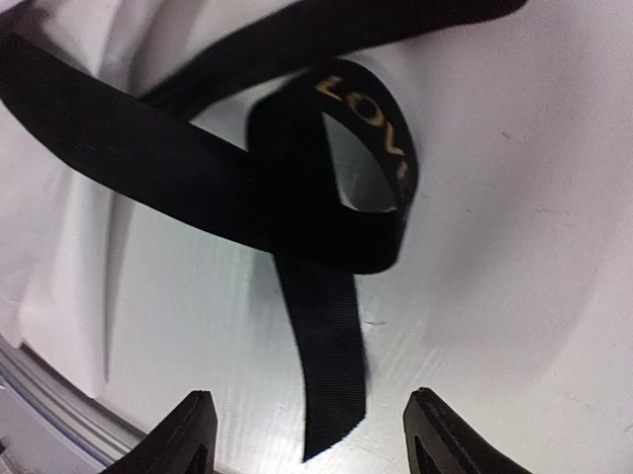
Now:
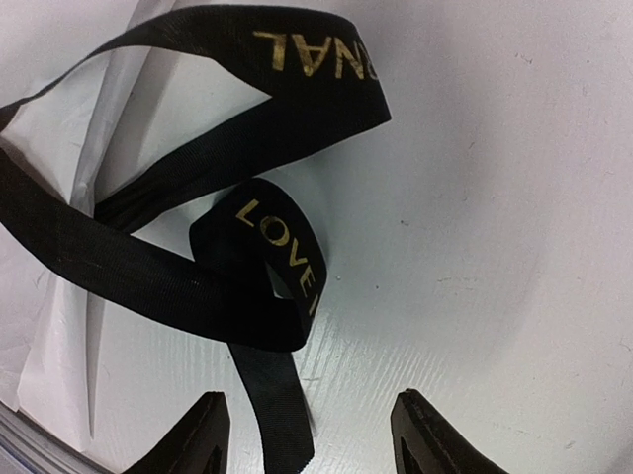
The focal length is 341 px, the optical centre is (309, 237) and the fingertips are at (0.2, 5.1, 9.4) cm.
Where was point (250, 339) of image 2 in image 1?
[318, 255]
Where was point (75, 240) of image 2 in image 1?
[104, 122]
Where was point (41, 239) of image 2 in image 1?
[56, 124]
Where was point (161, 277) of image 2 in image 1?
[206, 172]
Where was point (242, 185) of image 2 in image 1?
[319, 65]
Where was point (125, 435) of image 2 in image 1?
[143, 381]
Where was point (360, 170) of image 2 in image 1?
[463, 71]
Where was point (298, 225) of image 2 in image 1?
[392, 112]
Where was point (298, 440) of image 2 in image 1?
[348, 398]
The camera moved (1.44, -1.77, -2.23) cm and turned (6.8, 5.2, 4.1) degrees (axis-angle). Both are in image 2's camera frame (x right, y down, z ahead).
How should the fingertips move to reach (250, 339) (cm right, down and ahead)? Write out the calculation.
Match in image 1: (318, 255)
Lens distortion: small
With the camera's turn undone = (318, 255) rotated by (-6.8, -5.2, -4.1) degrees = (290, 297)
Disparity in y = 297 - 339 = -42 px
Pixels from centre = 297 - 237 = 60 px
Depth = (focal length · move down - pixels from centre · move ahead) / disparity = (341 · (-1.77) - 60 · (-2.23)) / (-42) = (-603.57 - (-133.8)) / (-42) = -469.77 / (-42) = 11.2 cm
Right of the camera ≈ -2.0 cm
Down from the camera ≈ 3.5 cm
Offset = (right, down, depth) - fingertips = (-2.0, 3.5, 11.2) - (0.2, 5.1, 9.4) = (-2.2, -1.6, 1.8) cm
Would the fingertips close on that exact spot? no
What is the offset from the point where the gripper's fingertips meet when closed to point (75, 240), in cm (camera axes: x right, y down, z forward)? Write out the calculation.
Match in image 1: (104, 122)
Lens distortion: too large to triangulate
Depth ≈ 9.3 cm
Right of the camera ≈ -7.6 cm
Down from the camera ≈ 0.1 cm
Offset = (right, down, depth) - fingertips = (-7.6, 0.1, 9.3) - (0.2, 5.1, 9.4) = (-7.8, -5.0, -0.1) cm
Would the fingertips close on that exact spot? no
